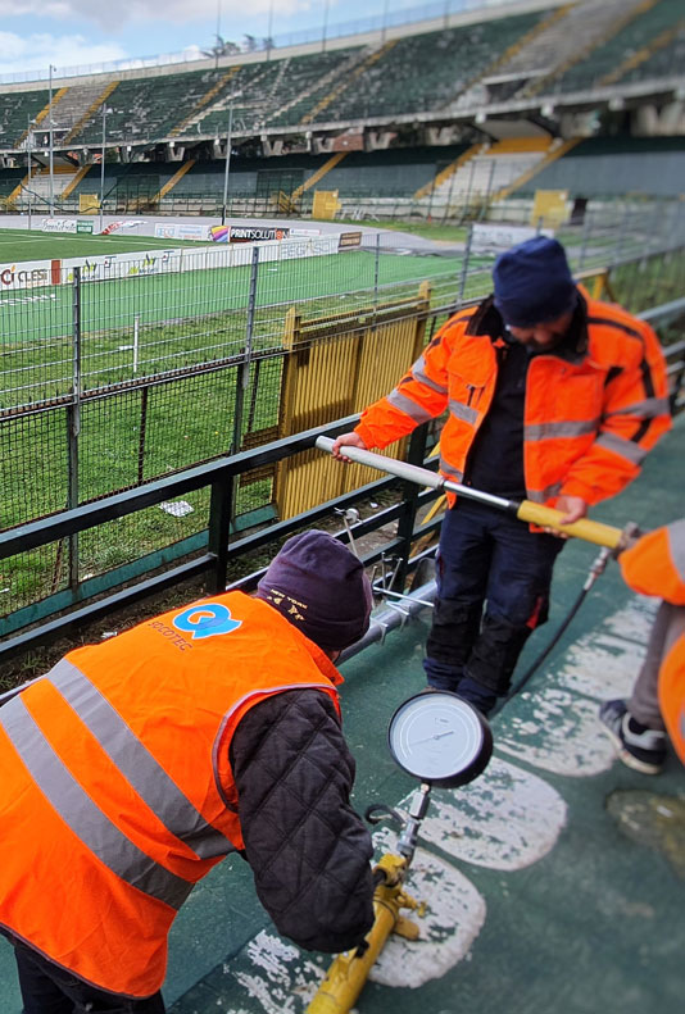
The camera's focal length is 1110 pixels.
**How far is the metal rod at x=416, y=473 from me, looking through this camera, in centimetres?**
About 269.3 centimetres from the camera.

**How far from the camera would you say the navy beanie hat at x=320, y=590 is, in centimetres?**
235.1 centimetres or so.

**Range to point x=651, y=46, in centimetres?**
It's about 177.4 centimetres away.

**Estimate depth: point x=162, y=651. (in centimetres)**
It's roughly 226.1 centimetres from the lens.

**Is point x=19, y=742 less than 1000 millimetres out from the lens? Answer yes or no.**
No.

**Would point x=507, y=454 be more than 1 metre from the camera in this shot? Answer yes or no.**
Yes.

